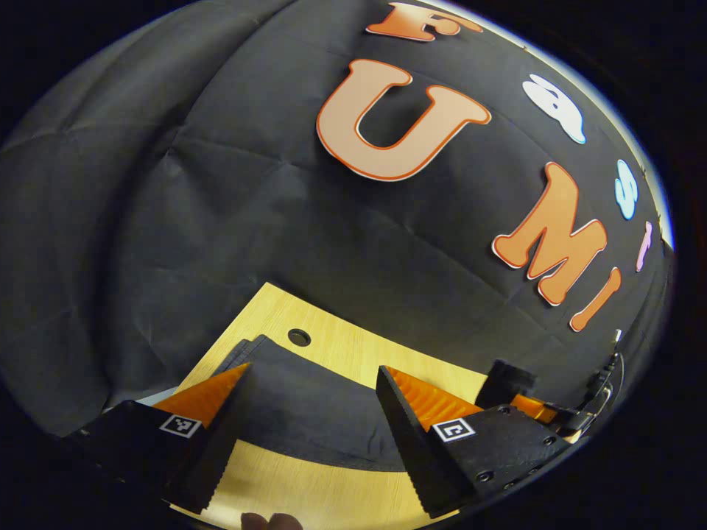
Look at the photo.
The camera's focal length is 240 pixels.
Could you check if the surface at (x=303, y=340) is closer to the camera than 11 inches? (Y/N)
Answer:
N
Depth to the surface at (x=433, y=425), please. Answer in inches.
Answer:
2.8 inches
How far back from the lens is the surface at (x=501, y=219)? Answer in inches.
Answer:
18.2 inches
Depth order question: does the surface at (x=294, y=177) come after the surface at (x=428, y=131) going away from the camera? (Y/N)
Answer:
Y
